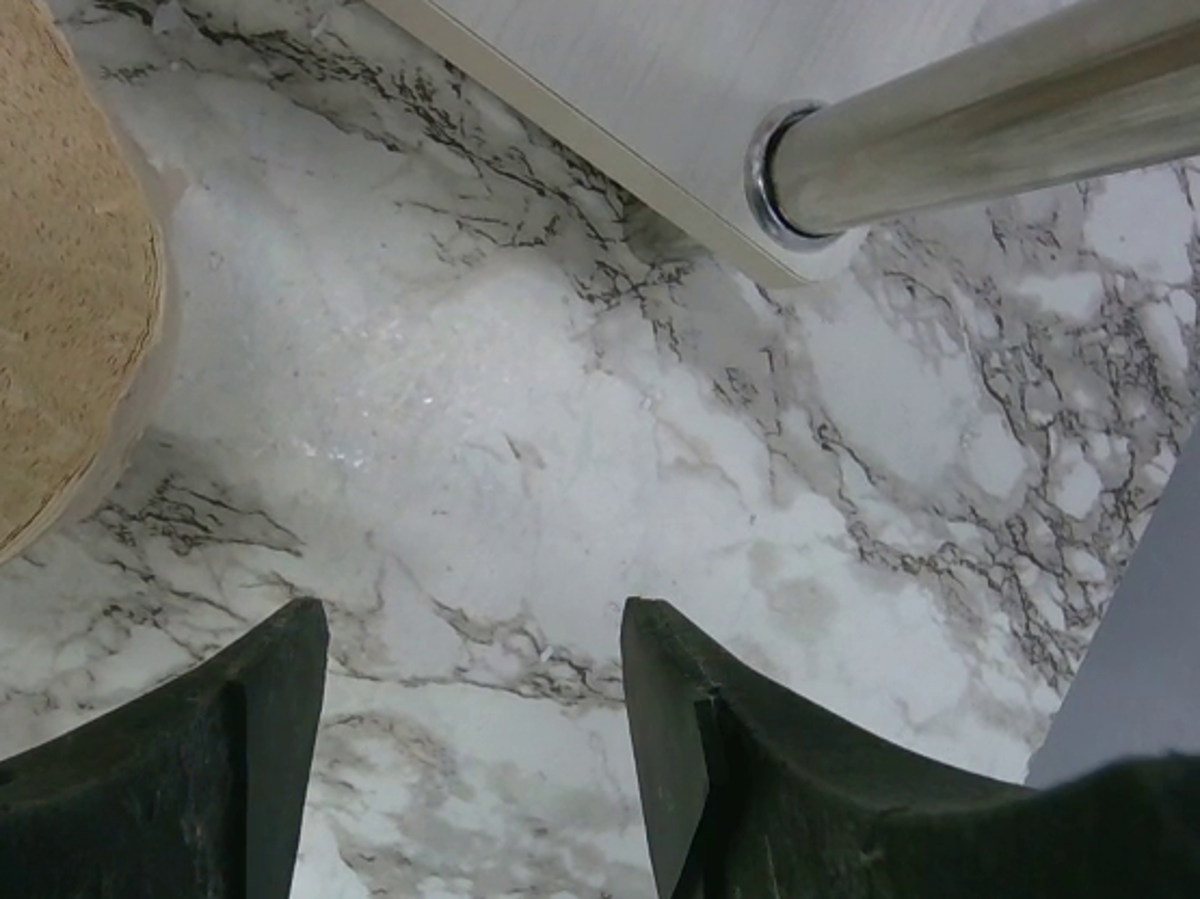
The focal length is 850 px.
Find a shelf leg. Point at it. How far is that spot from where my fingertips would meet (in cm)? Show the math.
Where the fingertips would meet: at (473, 614), depth ≈ 14.9 cm
Shelf leg: at (984, 106), depth ≈ 12.5 cm
Forward = object depth - fingertip depth = 12.5 - 14.9 = -2.4 cm
Right of the fingertips ≈ 7.7 cm
Down from the fingertips ≈ -7.8 cm
Straight-line distance = √(forward² + right² + down²) = √((-2.4)² + 7.7² + (-7.8)²) = 11.2 cm
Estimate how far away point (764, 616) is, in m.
0.278
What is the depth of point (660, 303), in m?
0.248
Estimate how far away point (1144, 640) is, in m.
0.342
